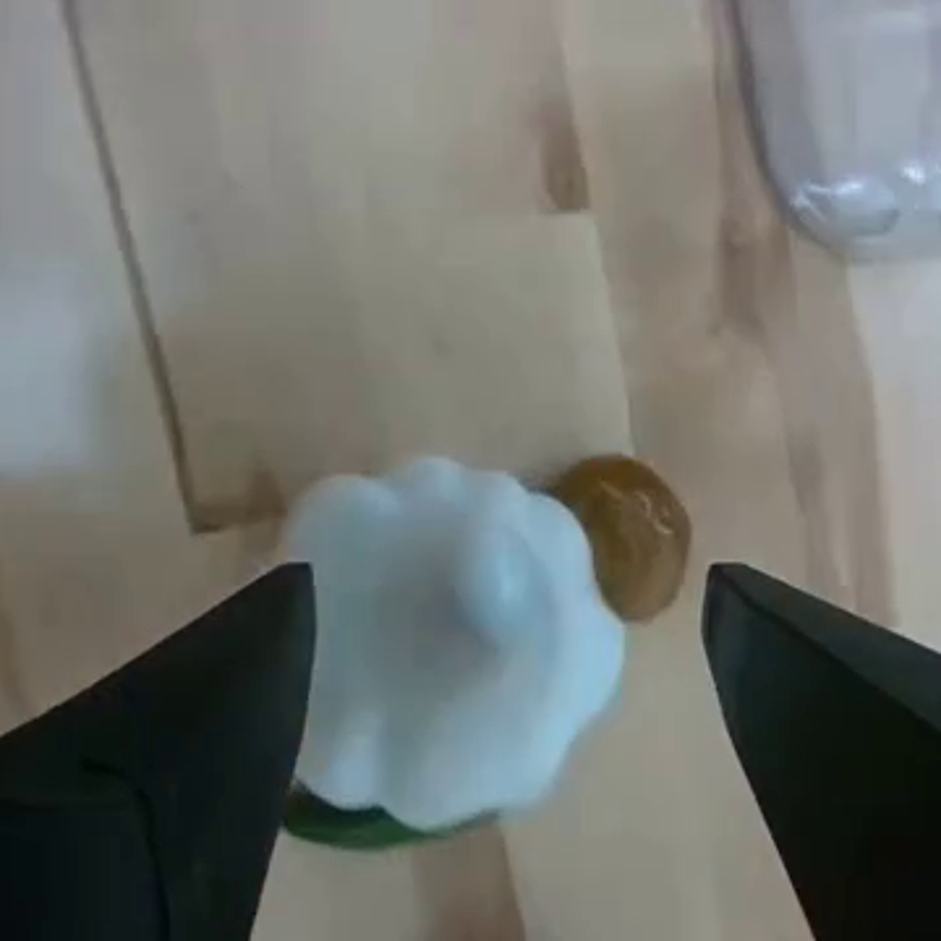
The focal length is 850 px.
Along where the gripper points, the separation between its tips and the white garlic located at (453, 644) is five millimetres.
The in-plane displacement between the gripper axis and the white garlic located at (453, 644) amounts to ten millimetres left and eight millimetres down.
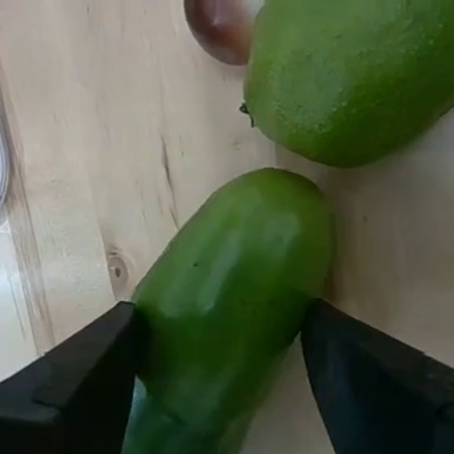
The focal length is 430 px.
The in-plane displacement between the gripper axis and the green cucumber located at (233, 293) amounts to one millimetre right and twelve millimetres up.
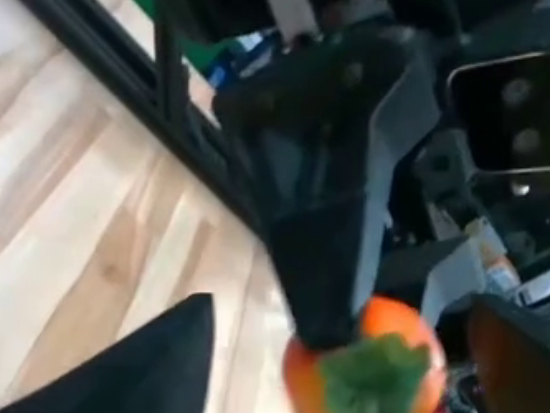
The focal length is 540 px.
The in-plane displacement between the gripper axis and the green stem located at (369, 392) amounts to two millimetres right and ten millimetres down.
